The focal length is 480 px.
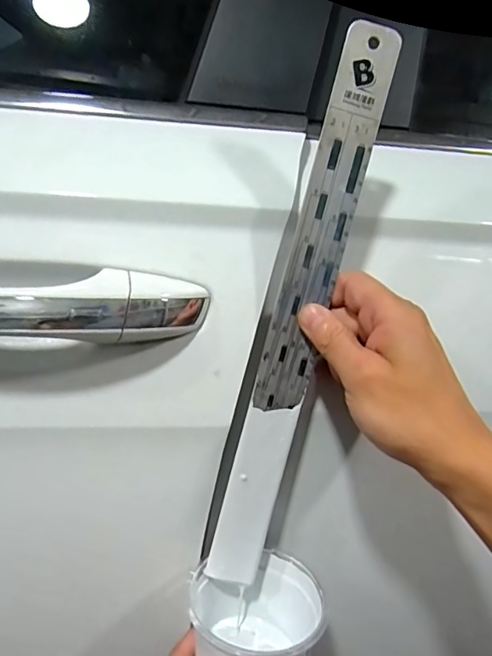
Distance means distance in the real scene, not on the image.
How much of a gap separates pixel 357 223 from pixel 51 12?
143.6 cm

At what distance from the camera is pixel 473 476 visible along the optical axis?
0.744 ft

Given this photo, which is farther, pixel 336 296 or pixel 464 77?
pixel 464 77

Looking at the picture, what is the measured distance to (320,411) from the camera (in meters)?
0.33

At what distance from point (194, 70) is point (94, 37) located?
1421mm

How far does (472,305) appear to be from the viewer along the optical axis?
35.0 centimetres

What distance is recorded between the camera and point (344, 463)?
1.108ft

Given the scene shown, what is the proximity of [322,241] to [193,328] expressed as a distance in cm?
9.4

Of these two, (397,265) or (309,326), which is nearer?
(309,326)

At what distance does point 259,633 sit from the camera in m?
0.32

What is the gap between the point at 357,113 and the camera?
0.28 meters

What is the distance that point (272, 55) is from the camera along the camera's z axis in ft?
1.18

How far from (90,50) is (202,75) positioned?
142.9 centimetres

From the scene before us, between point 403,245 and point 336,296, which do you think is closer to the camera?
point 336,296

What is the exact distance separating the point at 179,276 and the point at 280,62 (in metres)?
0.19

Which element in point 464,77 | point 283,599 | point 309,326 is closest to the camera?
point 309,326

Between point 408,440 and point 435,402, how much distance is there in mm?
23

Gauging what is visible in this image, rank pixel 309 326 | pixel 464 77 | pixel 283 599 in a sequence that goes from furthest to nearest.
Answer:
pixel 464 77 → pixel 283 599 → pixel 309 326

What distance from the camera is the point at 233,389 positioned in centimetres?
29.5

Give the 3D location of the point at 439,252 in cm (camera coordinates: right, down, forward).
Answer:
(13.4, -5.2, 33.2)

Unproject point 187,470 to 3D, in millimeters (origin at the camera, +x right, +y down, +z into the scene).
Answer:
(-38, 93, 314)

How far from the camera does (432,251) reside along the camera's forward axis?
33.2cm

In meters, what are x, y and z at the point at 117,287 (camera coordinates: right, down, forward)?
(-0.071, -0.022, 0.266)
